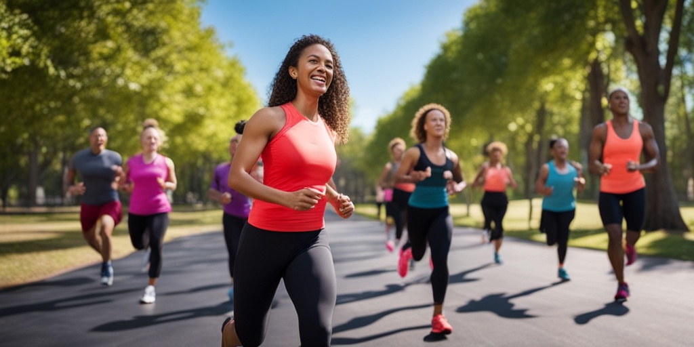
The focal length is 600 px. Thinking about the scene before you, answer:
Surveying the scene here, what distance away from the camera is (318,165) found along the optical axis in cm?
312

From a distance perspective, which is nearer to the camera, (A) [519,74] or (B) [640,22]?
(B) [640,22]

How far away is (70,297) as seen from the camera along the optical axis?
24.3ft

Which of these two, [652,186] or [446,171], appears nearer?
[446,171]

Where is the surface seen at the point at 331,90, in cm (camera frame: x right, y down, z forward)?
(-10, -50, 361)

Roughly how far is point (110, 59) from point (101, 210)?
1353cm

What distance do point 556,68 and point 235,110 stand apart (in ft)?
75.5

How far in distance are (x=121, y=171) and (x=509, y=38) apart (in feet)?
66.2

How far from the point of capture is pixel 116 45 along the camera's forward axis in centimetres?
2019

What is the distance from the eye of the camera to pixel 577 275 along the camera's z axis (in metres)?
8.68

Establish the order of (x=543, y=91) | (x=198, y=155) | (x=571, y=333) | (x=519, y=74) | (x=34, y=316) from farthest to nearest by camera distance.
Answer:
(x=198, y=155) → (x=543, y=91) → (x=519, y=74) → (x=34, y=316) → (x=571, y=333)

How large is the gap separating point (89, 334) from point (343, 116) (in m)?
3.33

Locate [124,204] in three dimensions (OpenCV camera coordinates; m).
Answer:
(-17.02, 2.36, 45.91)

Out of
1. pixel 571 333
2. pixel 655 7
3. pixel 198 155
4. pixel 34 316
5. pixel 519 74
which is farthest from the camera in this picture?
pixel 198 155

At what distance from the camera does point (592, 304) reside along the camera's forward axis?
638 centimetres

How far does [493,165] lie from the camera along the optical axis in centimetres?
1154

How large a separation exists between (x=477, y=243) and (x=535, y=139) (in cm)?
3724

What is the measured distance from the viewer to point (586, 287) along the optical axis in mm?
7590

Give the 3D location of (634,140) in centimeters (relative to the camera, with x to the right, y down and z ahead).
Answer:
(323, -37, 673)

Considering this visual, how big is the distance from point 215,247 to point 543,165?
8.39m

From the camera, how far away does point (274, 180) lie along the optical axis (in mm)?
3115

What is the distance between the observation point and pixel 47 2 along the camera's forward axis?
51.0 feet

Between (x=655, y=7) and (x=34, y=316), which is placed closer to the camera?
(x=34, y=316)
